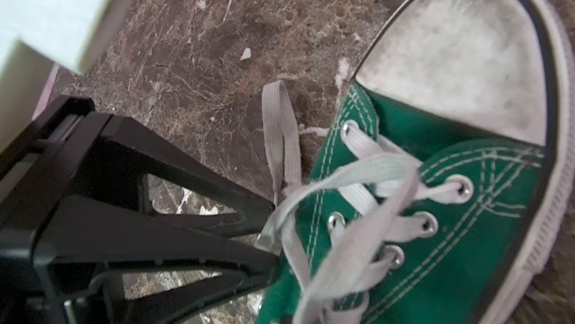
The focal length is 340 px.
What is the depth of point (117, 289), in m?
0.13
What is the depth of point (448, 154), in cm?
11.4
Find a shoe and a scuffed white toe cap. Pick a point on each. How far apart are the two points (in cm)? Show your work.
Shoe: pixel (421, 225), depth: about 12.1 cm
Scuffed white toe cap: pixel (455, 59), depth: about 11.8 cm
Offset in the image plane: about 5.6 cm
Depth offset = 12.1 - 11.8 = 0.3 cm
Straight-line distance = sqrt(offset in the image plane^2 + depth offset^2) = sqrt(5.6^2 + 0.3^2) = 5.6 cm
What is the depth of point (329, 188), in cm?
13.9
